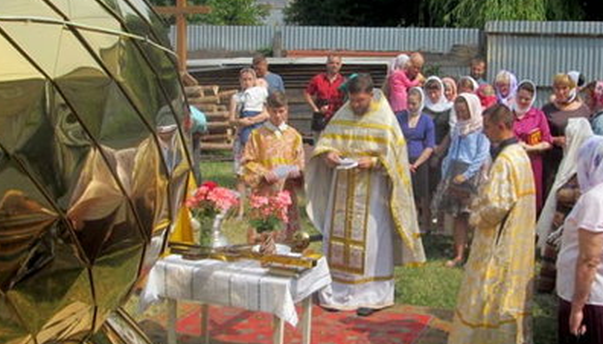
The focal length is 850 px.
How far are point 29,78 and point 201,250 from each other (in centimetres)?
358

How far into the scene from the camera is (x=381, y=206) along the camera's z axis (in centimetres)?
689

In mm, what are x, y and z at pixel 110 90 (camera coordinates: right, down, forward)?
(-524, -225, 2382)

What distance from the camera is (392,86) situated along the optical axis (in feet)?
30.0

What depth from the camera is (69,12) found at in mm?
2326

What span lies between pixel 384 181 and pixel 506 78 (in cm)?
301

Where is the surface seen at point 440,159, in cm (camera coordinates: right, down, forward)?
(152, -14, 920)

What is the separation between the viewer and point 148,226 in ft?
8.49

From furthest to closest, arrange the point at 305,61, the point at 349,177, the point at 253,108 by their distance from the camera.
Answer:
the point at 305,61
the point at 253,108
the point at 349,177

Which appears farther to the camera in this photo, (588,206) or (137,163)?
(588,206)

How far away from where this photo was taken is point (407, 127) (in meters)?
8.77

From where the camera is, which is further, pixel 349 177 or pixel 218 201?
pixel 349 177

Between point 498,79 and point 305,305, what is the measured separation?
4654 mm

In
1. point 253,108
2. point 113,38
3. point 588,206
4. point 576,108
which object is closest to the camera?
point 113,38

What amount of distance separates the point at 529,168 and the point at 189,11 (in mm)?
9073

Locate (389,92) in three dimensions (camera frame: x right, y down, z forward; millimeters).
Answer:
(949, -866, 9168)

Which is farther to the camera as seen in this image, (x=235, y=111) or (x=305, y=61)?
(x=305, y=61)

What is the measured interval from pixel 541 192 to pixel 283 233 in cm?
295

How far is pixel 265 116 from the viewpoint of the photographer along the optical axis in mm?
10143

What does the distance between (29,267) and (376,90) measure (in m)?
5.08

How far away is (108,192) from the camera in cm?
234

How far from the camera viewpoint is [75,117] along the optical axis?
2.21 m

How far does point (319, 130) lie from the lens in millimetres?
10630
